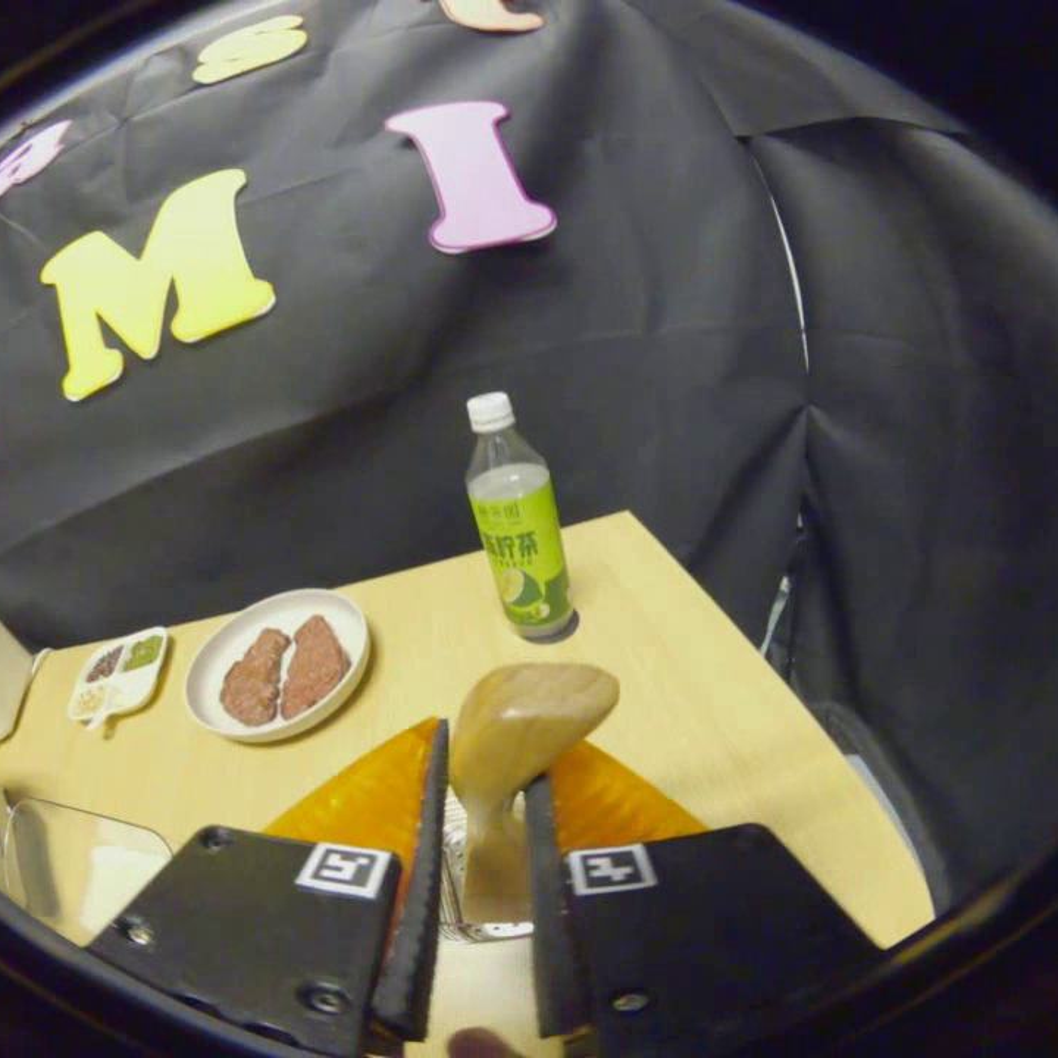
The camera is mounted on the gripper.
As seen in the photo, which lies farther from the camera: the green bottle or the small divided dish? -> small divided dish
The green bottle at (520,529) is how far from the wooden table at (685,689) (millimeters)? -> 178
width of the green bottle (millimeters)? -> 60
